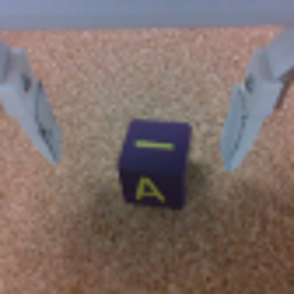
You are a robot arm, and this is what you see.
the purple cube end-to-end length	0.048m
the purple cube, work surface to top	0.036m
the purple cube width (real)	0.032m
